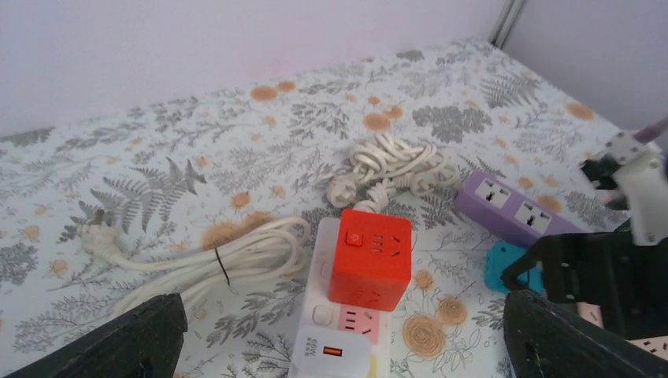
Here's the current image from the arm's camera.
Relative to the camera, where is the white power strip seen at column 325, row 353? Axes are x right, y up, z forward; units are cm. (-0.6, -10.9, 22.3)
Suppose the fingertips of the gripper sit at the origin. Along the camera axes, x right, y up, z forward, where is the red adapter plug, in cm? (2.4, -3.4, 16.0)
